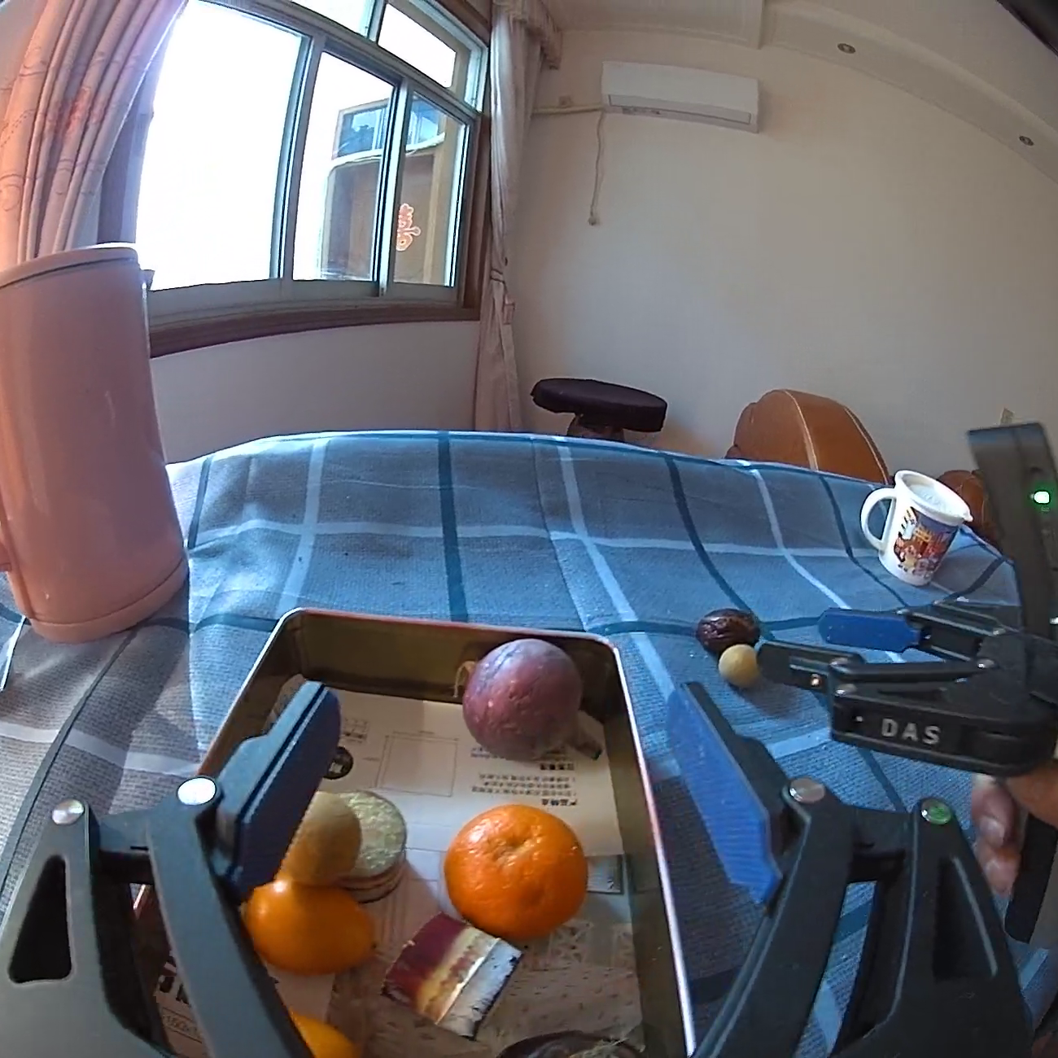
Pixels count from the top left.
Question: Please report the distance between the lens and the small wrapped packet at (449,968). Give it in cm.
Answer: 9.9 cm.

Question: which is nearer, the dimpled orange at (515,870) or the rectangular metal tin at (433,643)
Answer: The dimpled orange.

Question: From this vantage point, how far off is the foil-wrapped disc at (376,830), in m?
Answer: 0.140 m.

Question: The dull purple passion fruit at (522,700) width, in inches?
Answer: 1.9 in.

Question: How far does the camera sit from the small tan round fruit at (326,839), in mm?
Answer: 115 mm.

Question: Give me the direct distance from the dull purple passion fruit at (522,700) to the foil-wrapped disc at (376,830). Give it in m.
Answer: 0.072 m.

